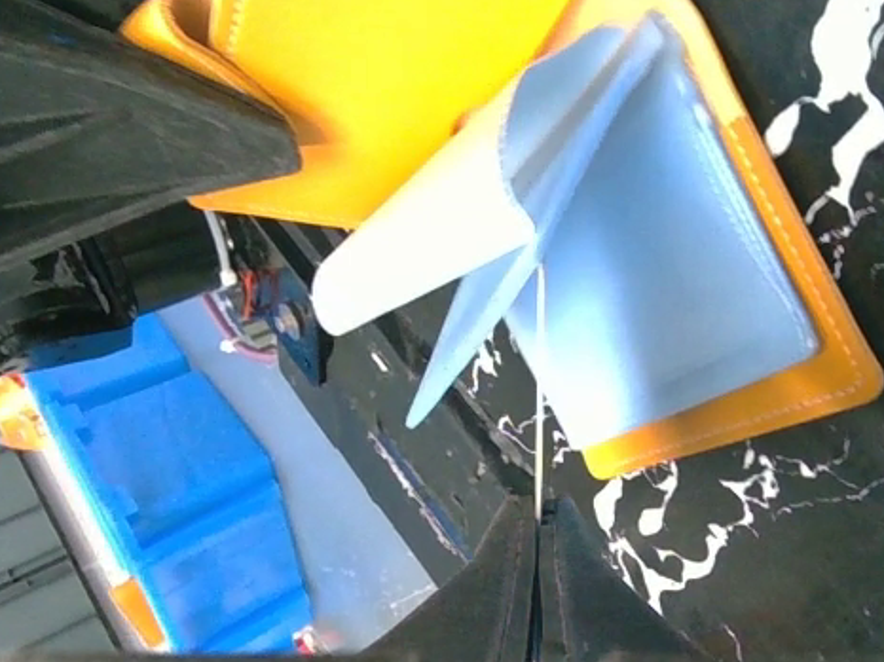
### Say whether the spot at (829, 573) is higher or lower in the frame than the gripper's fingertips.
Lower

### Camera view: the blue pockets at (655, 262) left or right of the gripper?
Right

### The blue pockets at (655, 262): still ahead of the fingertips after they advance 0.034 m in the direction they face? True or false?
True

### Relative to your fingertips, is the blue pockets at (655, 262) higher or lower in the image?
Higher

